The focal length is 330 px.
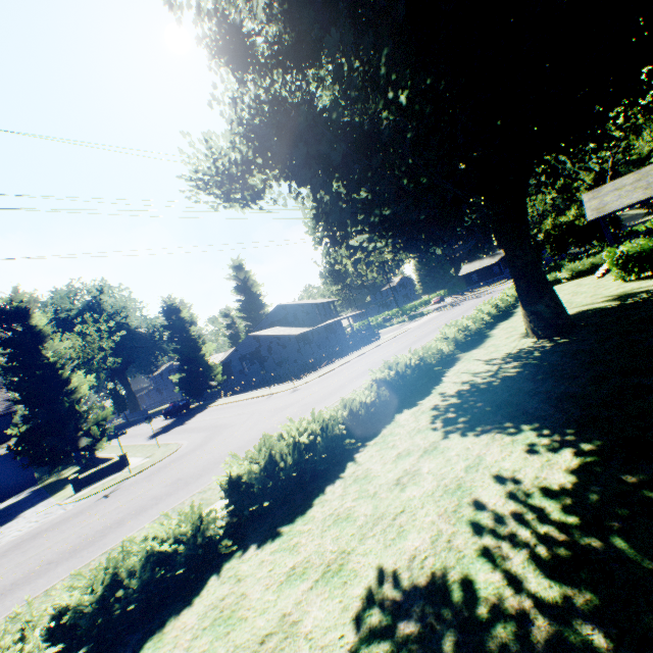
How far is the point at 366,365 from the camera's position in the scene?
2548cm

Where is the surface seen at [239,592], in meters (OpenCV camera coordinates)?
(-1.56, 4.75, 5.83)

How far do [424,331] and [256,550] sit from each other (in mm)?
29623

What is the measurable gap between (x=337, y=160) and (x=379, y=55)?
8.12 feet

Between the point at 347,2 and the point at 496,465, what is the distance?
38.0ft

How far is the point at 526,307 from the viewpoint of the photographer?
15.2 metres

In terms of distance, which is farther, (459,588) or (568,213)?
(568,213)

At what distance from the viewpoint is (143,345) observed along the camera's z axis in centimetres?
7288

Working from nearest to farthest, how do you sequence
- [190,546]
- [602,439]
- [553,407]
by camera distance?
[602,439] < [190,546] < [553,407]

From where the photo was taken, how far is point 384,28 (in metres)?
7.59

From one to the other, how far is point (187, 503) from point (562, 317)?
16.7m

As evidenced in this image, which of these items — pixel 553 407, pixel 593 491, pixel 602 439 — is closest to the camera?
pixel 593 491

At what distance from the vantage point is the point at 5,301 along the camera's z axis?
2525 cm

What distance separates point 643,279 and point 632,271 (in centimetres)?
77

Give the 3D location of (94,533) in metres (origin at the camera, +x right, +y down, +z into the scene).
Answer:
(-8.10, 7.21, 11.39)

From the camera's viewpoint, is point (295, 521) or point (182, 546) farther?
point (295, 521)

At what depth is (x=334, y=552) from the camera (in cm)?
595

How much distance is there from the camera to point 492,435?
7992 millimetres

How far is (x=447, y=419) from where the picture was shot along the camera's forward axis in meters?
9.86

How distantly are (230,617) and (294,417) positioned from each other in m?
12.0

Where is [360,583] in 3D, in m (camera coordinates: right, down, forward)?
(0.53, 3.97, 5.05)

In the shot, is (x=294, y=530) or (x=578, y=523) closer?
(x=578, y=523)

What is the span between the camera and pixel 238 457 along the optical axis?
9.09 meters
